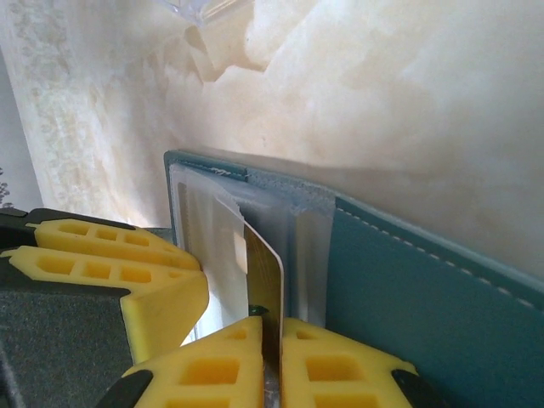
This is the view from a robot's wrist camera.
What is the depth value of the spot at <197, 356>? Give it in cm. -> approx. 7.0cm
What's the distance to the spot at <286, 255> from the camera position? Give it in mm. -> approx. 96mm
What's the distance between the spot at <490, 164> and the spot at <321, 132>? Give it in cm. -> approx. 4.1cm
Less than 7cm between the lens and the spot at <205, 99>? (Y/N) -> N
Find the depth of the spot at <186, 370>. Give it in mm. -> approx. 67mm
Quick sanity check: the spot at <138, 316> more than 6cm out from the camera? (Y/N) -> Y
